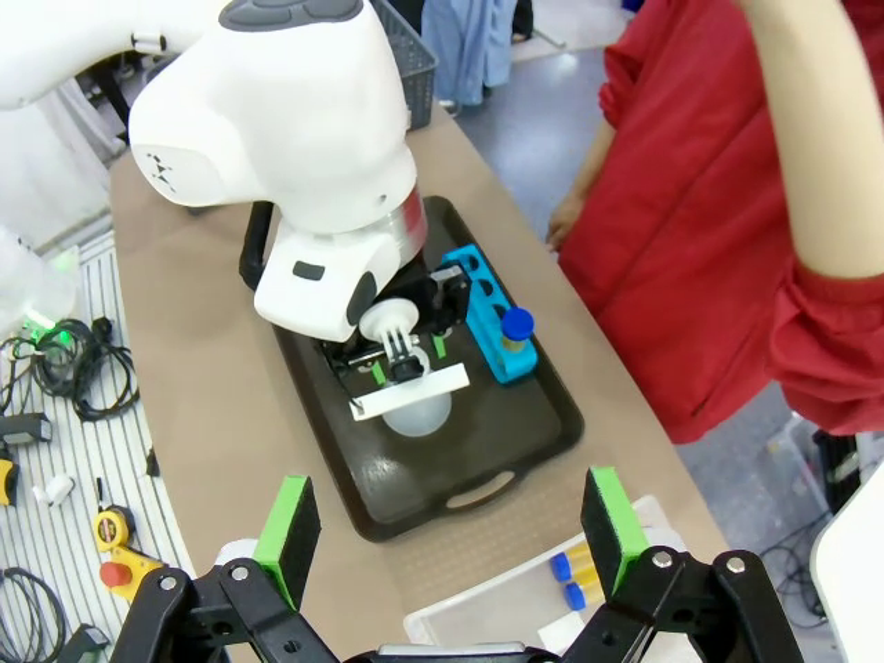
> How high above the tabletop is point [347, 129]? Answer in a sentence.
It's 409 mm up.
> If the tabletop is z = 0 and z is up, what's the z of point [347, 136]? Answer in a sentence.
Its height is 405 mm.
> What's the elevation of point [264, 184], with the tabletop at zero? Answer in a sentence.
It's 376 mm up.
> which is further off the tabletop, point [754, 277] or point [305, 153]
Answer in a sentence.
Point [305, 153] is higher.
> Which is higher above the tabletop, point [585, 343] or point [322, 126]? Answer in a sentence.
Point [322, 126] is higher.
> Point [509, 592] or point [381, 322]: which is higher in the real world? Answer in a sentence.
It's point [381, 322].
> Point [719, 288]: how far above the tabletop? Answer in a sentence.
It's 172 mm up.
